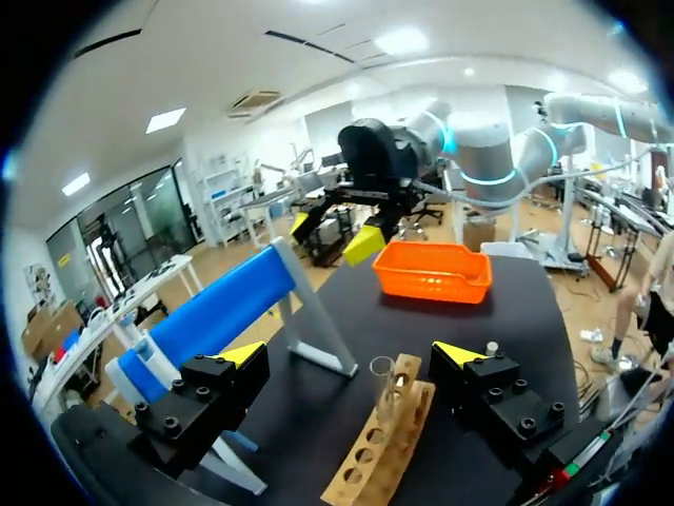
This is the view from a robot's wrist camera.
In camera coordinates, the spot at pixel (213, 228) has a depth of 4.0 m.
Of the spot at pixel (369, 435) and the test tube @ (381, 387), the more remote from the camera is the spot at pixel (369, 435).
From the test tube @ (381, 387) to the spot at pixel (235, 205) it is 4.8 m.
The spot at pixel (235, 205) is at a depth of 4.2 m.
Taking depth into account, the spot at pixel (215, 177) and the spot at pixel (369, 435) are 4.9 m apart.
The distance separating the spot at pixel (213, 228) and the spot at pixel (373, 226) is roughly 4.8 m.
